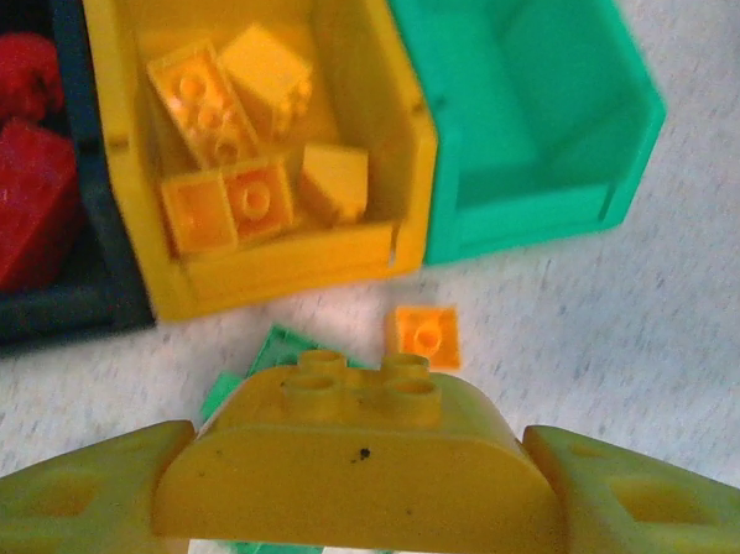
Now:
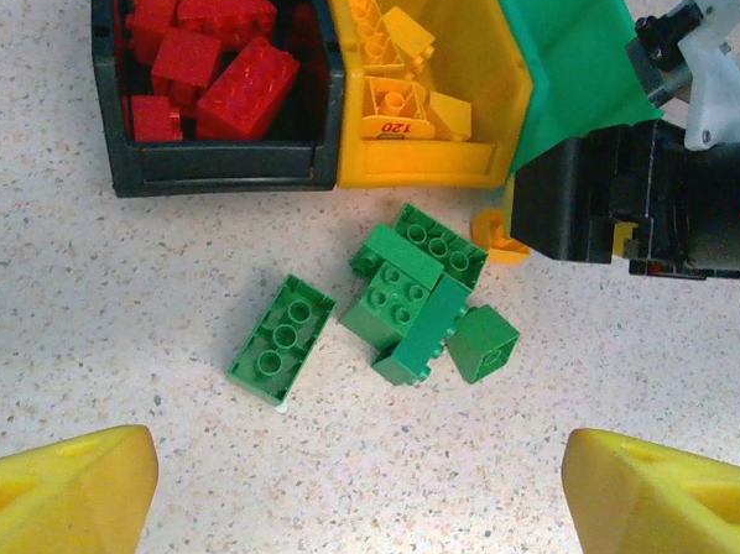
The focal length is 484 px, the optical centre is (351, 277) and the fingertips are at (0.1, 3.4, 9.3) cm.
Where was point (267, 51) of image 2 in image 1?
[29, 142]
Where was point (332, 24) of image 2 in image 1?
[94, 101]
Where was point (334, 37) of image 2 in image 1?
[96, 126]
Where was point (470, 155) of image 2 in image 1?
[359, 244]
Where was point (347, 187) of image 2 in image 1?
[176, 319]
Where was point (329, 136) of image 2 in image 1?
[119, 269]
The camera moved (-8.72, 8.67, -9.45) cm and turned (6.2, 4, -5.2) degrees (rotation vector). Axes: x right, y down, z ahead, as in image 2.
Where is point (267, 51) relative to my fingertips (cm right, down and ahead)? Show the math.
Same point in image 1: (29, 142)
Lens distortion: small
Corrected for the turn = (29, 142) rotated by (-6.2, -4, 5.2) degrees = (0, 161)
Disparity in x = 0 − 267 = -267 px
Pixels from centre = 0 − 351 = -351 px
Depth = (focal length × move right − pixels from centre × move ahead) / disparity = (484 × (-8.72) − (-351) × (-9.45)) / (-267) = (-4220.48 − 3316.95) / (-267) = -7537.43 / (-267) = 28.2 cm
Right of the camera = (x − centre x) × depth / focal length = (267 − 351) × 28.2 / 484 = -4.9 cm
Down from the camera = (y − centre y) × depth / focal length = (51 − 277) × 28.2 / 484 = -13.2 cm
Offset = (right, down, depth) − fingertips = (-4.9, -13.2, 28.2) − (0.1, 3.4, 9.3) = (-5.0, -16.6, 18.9) cm
Between the fingers? no
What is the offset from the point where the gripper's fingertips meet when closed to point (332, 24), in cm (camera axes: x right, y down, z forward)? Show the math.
Same point in image 1: (94, 101)
Lens distortion: small
Corrected for the turn = (94, 101) rotated by (-6.2, -4, 5.2) degrees = (74, 129)
Disparity in x = 74 − 332 = -258 px
Pixels from centre = 74 − 351 = -277 px
Depth = (focal length × move right − pixels from centre × move ahead) / disparity = (484 × (-8.72) − (-277) × (-9.45)) / (-258) = (-4220.48 − 2617.65) / (-258) = -6838.13 / (-258) = 26.5 cm
Right of the camera ≈ -1.1 cm
Down from the camera ≈ -14.0 cm
Offset = (right, down, depth) − fingertips = (-1.1, -14.0, 26.5) − (0.1, 3.4, 9.3) = (-1.2, -17.4, 17.2) cm
Between the fingers? no
